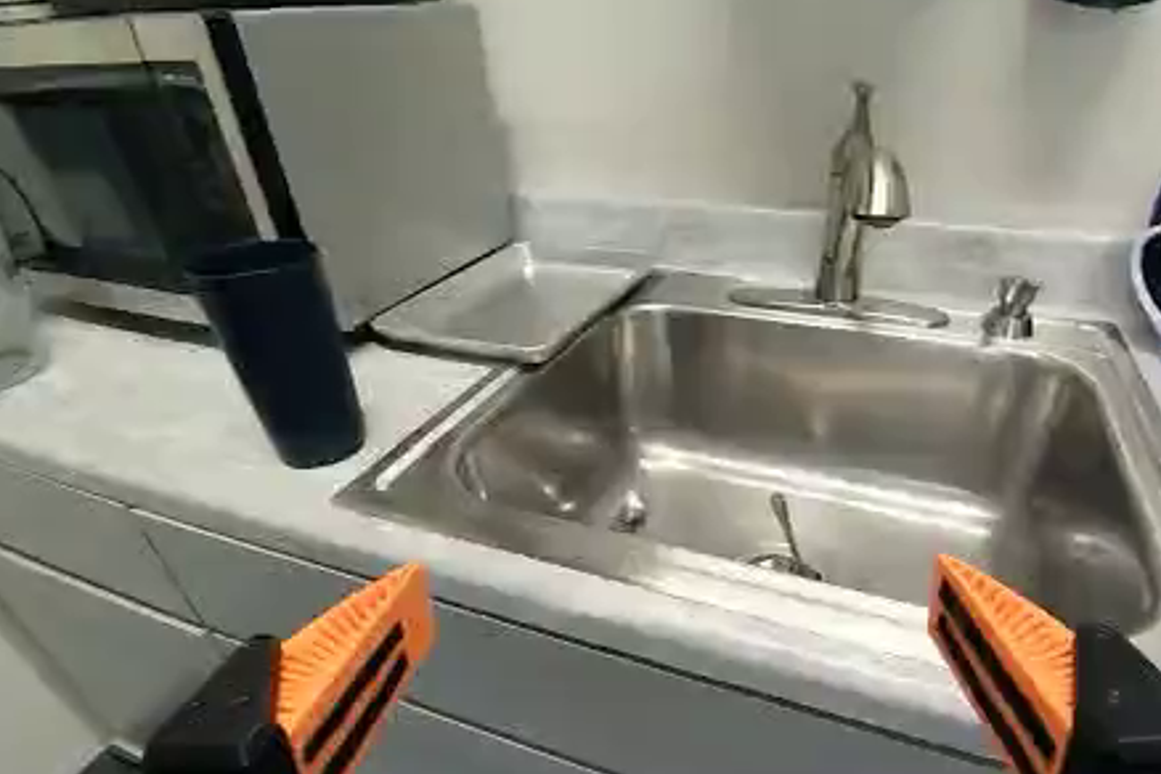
[request] Looking at the dark cup, would the metal tray seen at 510,300 have to come closer to the camera or go farther from it to end up there?
A) closer B) farther
[reply] A
[request] in the photo, does the metal tray seen at 510,300 have to go down or up to get to the sink seen at 865,430?
A) down B) up
[reply] A
[request] Vertically in the image, from the faucet to the sink seen at 865,430: up or down?
A) down B) up
[reply] A
[request] The spot occupied by the faucet seen at 860,205 is where the microwave seen at 239,155 needs to end up; what move in the camera's left/right, up/down and forward/back directions gets it there?
A) 531 millimetres to the right, 53 millimetres down and 20 millimetres back B) 531 millimetres to the left, 53 millimetres down and 20 millimetres back C) 531 millimetres to the right, 53 millimetres up and 20 millimetres back D) 531 millimetres to the left, 53 millimetres up and 20 millimetres back
[reply] A
[request] In the wrist camera image, does the dark cup need to be moved right or left to be at the sink seen at 865,430?
A) left B) right
[reply] B
[request] Look at the metal tray seen at 510,300: is the faucet to its left or its right in the photo?
A) right B) left
[reply] A
[request] To reach the faucet in this image, which way should the dark cup go vertically?
A) down B) up
[reply] B
